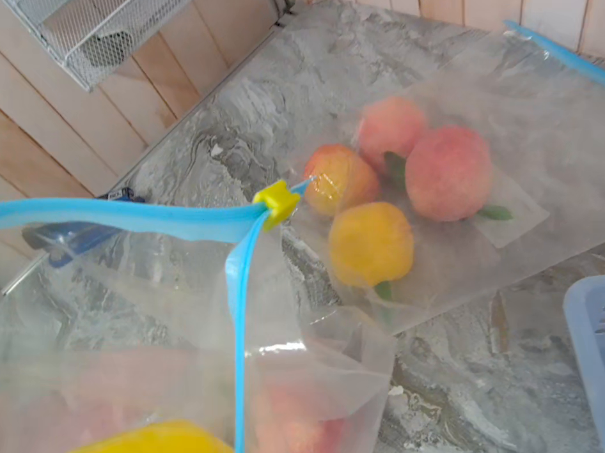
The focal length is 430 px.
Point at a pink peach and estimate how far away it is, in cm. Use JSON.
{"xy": [448, 174], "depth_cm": 36.5}
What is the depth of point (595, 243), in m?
0.346
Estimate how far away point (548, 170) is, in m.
0.394
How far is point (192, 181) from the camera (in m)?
0.591
